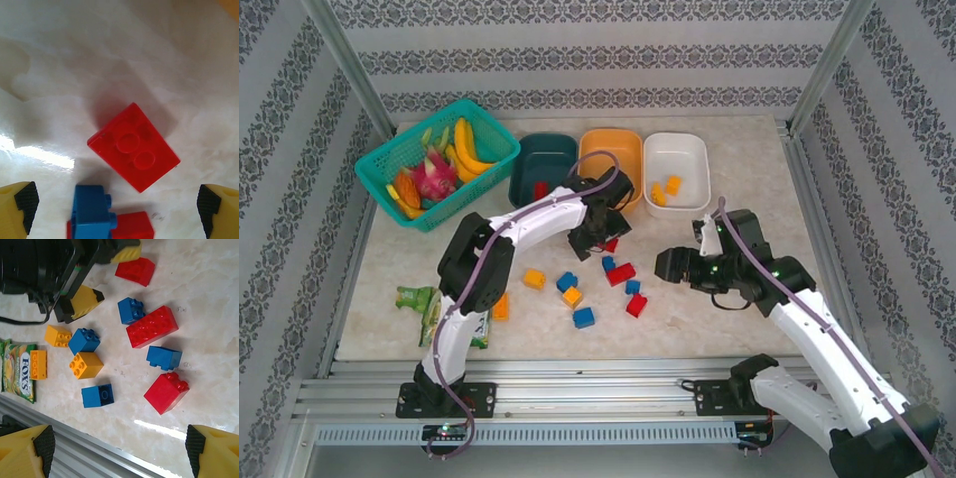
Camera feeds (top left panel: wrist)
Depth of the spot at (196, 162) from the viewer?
0.151m
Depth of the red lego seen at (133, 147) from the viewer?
0.106m
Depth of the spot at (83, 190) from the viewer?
0.130m
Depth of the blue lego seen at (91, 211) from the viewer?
0.115m
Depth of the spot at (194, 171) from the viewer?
0.155m
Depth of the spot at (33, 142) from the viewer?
0.115m
